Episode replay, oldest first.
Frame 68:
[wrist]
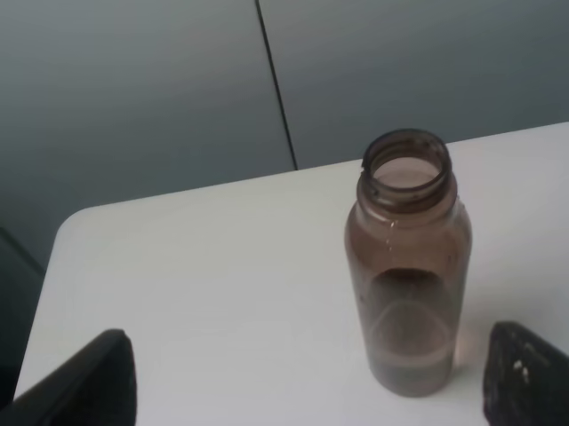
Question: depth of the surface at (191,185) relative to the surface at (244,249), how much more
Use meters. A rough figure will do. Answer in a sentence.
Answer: The depth of the surface at (191,185) exceeds that of the surface at (244,249) by 0.23 m.

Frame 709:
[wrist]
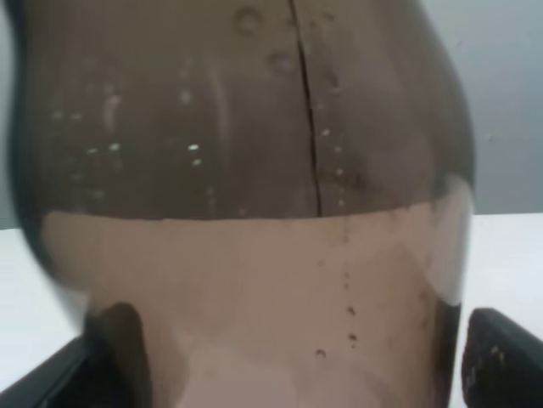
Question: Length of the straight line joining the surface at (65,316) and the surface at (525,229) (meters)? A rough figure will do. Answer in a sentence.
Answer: The actual distance between the surface at (65,316) and the surface at (525,229) is close to 0.25 m.

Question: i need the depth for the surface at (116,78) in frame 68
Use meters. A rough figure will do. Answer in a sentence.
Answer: The camera depth at the surface at (116,78) in frame 68 is 0.60 m.

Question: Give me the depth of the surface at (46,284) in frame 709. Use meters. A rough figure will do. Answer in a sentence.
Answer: The z-distance from the camera to the surface at (46,284) in frame 709 is 0.30 m.

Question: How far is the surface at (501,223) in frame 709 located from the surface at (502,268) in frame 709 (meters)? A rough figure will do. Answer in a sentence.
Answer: The estimated distance from the surface at (502,268) in frame 709 to the surface at (501,223) in frame 709 is 0.04 m.

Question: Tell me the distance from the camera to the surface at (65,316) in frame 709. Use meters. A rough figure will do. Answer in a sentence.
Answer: The distance from the camera to the surface at (65,316) in frame 709 is 0.28 m.

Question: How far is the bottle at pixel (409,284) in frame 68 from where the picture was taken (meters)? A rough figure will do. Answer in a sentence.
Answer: The z-distance from the camera to the bottle at pixel (409,284) in frame 68 is 0.27 m.

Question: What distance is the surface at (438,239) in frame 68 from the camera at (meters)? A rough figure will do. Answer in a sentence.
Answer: From the look of it, the surface at (438,239) in frame 68 is 0.26 m from the camera.

